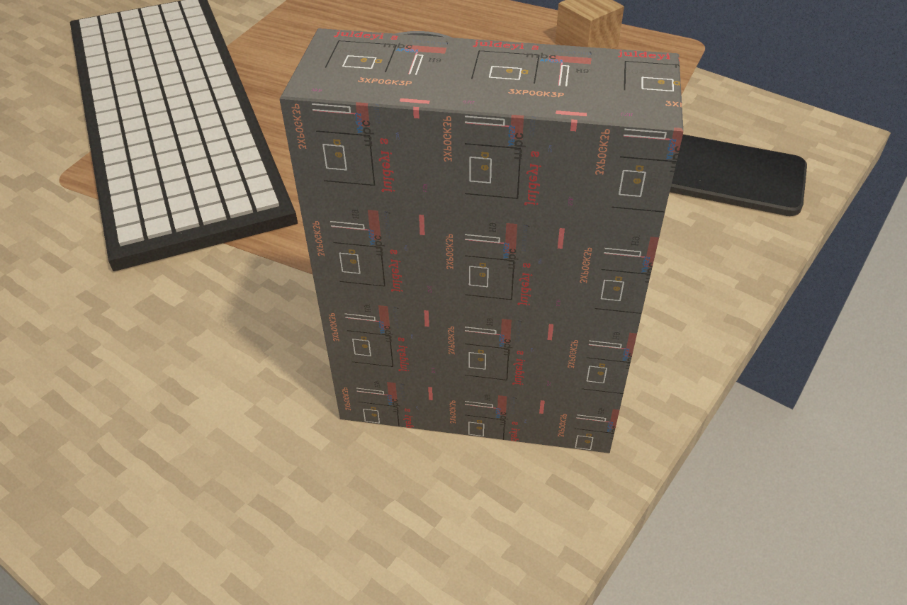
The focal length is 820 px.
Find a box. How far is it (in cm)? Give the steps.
Location: (482, 225)
Edges: (304, 229), (655, 254)
Size in the image = √((655 − 304)² + (254 − 229)²) = 352 px
Real size ≈ 15.5 cm
Distance from the camera = focal length × real size / size in the image = 820 × 15.5 / 352 = 36.1 cm
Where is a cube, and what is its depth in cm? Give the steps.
Location: (589, 23)
Edges: (557, 20), (621, 25)
Size in the image = √((621 − 557)² + (25 − 20)²) = 64 px
Real size ≈ 5.7 cm
Distance from the camera = focal length × real size / size in the image = 820 × 5.7 / 64 = 73.0 cm
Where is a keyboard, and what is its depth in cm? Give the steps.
Location: (172, 135)
Edges: (90, 146), (251, 106)
Size in the image = √((251 − 90)² + (146 − 106)²) = 166 px
Real size ≈ 12.9 cm
Distance from the camera = focal length × real size / size in the image = 820 × 12.9 / 166 = 63.7 cm
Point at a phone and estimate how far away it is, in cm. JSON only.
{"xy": [740, 176], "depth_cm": 61.8}
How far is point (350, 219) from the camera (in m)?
0.362
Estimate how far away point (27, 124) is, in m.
0.690
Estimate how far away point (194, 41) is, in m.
0.753
